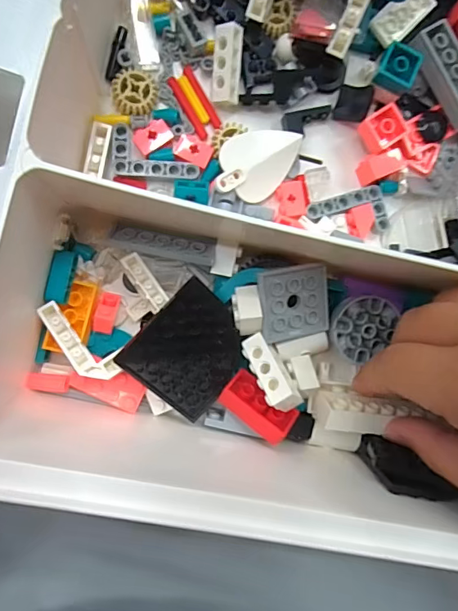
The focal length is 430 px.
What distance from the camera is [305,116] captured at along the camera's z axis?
0.679ft

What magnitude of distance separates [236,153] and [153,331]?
0.292ft

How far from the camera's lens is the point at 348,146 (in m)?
0.21

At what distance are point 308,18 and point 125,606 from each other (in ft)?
0.99

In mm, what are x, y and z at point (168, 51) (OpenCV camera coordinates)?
(-28, -118, 201)

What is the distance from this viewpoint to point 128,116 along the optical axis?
0.20 m

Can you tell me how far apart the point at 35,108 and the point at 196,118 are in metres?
0.09

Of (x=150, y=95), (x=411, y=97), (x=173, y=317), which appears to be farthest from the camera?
(x=411, y=97)

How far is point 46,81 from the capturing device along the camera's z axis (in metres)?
0.14

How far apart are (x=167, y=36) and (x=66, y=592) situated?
27.1 cm

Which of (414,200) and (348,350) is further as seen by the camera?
(414,200)

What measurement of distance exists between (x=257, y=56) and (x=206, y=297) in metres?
0.12

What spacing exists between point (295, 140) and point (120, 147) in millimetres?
80

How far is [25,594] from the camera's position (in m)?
0.21

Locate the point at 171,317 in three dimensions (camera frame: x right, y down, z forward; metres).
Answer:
(-0.023, 0.005, 0.174)

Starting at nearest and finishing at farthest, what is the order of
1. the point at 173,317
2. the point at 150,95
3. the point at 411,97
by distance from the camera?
the point at 173,317 < the point at 150,95 < the point at 411,97

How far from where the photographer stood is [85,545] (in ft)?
0.71

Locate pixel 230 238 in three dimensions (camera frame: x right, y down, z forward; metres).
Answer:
(0.001, -0.030, 0.192)

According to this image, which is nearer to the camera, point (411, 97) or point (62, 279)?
point (62, 279)

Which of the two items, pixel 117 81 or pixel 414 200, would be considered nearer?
pixel 117 81

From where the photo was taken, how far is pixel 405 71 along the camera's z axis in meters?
0.19

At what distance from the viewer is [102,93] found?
195 millimetres

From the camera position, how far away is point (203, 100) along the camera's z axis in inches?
8.00
